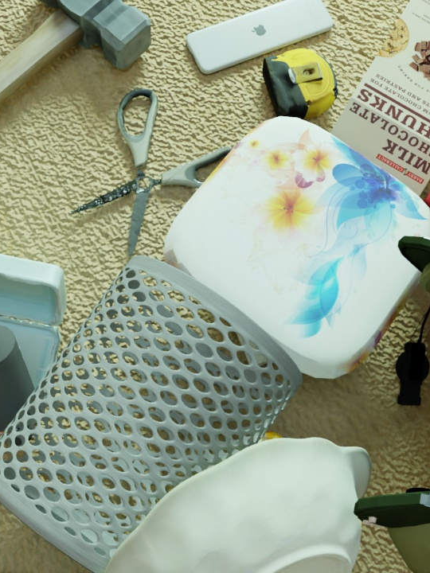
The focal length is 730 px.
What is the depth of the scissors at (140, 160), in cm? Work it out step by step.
Opposite edges: (157, 99), (71, 213)
Actual size across the line of sight ≈ 12.8 cm
Size in the image = √((157 − 71)² + (213 − 99)²) = 143 px
Distance = focal length × actual size ÷ size in the image = 730 × 12.8 ÷ 143 = 65.3 cm
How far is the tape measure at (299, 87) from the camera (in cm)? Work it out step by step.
Opposite edges: (265, 83), (337, 83)
Actual size across the line of sight ≈ 6.8 cm
Size in the image = 337 − 265 = 72 px
Distance = focal length × actual size ÷ size in the image = 730 × 6.8 ÷ 72 = 68.9 cm
